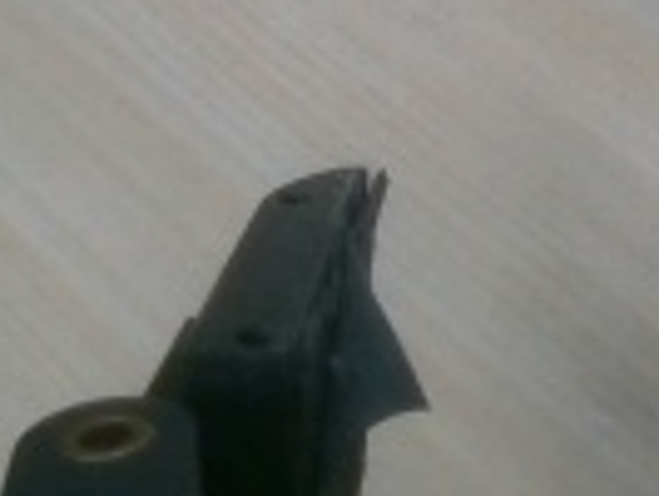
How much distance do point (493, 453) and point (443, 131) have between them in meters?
0.046

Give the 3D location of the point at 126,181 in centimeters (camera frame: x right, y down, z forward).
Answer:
(-3.0, -1.0, 16.6)

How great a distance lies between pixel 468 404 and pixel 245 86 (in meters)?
0.059

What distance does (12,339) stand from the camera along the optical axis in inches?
6.45

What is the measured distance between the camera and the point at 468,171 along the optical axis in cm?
15.2

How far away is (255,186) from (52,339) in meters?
0.036

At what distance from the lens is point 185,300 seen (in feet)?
0.520

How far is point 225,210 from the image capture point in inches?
6.32

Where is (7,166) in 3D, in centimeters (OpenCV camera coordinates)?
(-4.9, -1.3, 17.2)

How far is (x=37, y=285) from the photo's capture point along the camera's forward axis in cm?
16.5

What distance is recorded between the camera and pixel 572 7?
15.4 cm

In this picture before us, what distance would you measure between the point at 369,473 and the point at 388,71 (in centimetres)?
5.8

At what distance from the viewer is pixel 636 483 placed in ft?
0.445

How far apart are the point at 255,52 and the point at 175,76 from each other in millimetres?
13

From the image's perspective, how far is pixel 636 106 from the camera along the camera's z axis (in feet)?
0.486

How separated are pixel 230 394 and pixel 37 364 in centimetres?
9.5

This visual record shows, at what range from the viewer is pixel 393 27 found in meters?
0.161

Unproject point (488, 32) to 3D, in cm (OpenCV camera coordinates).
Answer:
(2.4, -3.2, 15.7)
